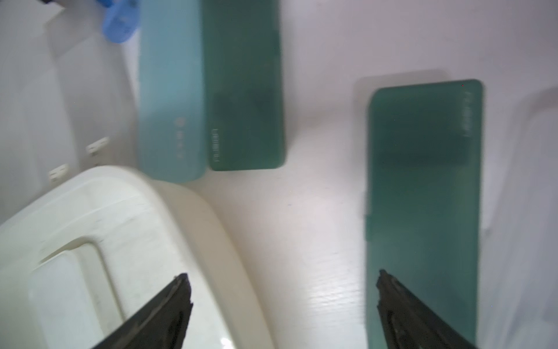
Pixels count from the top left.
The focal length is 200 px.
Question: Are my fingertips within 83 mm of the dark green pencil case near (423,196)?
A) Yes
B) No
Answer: B

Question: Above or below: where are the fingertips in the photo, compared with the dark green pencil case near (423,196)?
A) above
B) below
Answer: B

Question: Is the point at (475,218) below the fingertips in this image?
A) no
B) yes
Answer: A

